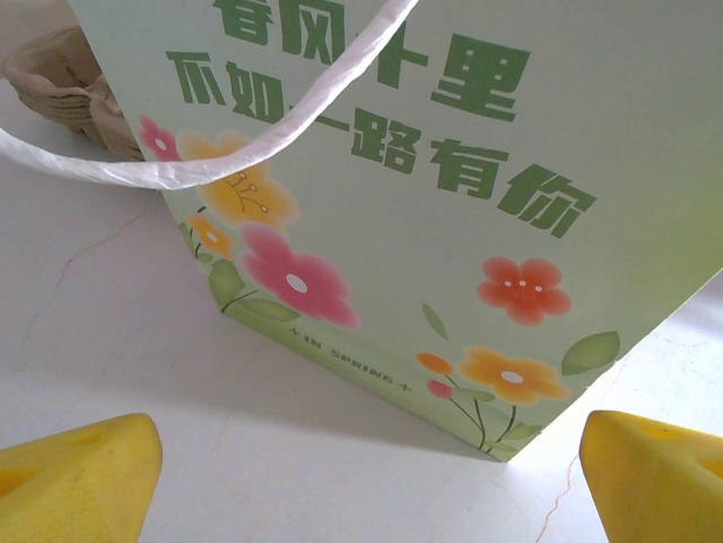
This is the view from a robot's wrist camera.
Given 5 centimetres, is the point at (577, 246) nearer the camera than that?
No
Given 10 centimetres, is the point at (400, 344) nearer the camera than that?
No
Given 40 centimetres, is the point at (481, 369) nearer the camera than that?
Yes
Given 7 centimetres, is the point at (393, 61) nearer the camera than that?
No
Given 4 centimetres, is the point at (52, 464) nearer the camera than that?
No
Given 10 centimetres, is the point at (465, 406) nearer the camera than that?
No
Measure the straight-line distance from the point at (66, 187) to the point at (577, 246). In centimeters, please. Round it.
41
